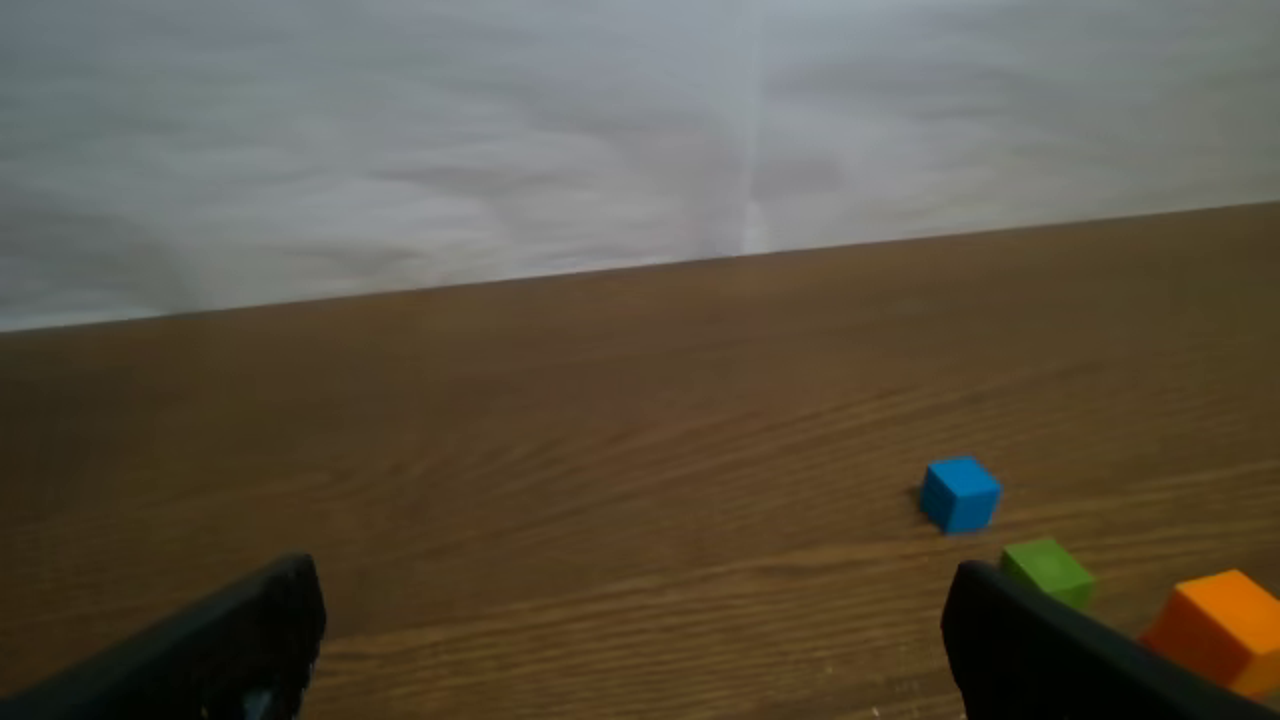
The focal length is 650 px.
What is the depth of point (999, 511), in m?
0.348
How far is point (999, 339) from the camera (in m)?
0.514
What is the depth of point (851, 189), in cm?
66.7
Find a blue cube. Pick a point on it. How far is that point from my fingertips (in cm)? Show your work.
Where the fingertips would meet: at (627, 601), depth ≈ 9.6 cm
Blue cube: at (961, 493), depth ≈ 32.4 cm
Ahead = object depth - fingertip depth = 32.4 - 9.6 = 22.8 cm
Right of the fingertips ≈ 16.8 cm
Down from the fingertips ≈ 3.0 cm
Total distance = √(ahead² + right² + down²) = √(22.8² + 16.8² + 3.0²) = 28.5 cm
